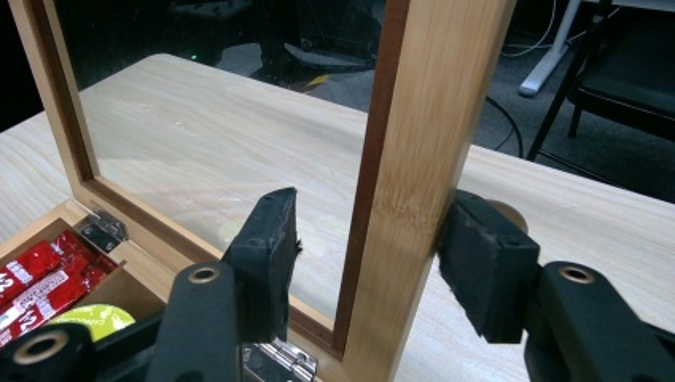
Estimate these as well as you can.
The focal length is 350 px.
How far is it from the spot at (589, 126) over to the spot at (18, 282), in centimetres? A rough figure will do.
About 159 centimeters
Distance of the spot at (640, 298) relative to the spot at (484, 110), in centimetres? A rough figure will do.
About 132 centimeters
Which is further off, the spot at (615, 51) or the spot at (484, 110)?
The spot at (484, 110)
Estimate the real-world distance between the spot at (672, 126) and the spot at (608, 204). (Unit: centimetres) A rough figure will do.
About 62 centimeters
Tell me the distance from the camera to the spot at (608, 204). (Unit: centimetres) A rough figure will do.
About 28 centimeters
Range to the spot at (672, 126), in centimetres? A rough figure will do.
About 68 centimeters
Find which of the spot at (589, 126) and the spot at (18, 282) lies farther from the camera.
The spot at (589, 126)
